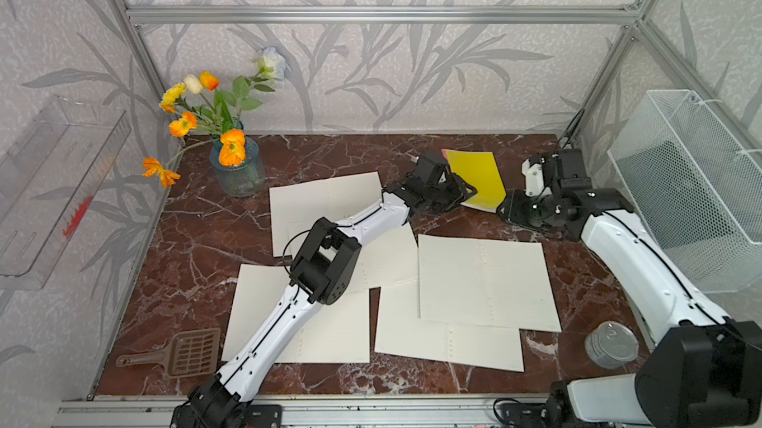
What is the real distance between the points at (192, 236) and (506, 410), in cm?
78.0
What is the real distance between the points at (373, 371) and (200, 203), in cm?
60.5
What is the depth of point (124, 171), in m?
0.995
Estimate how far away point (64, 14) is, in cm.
79.6
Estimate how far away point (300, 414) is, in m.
0.779
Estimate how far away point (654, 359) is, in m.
0.444
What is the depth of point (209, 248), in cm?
99.4
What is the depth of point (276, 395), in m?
0.798
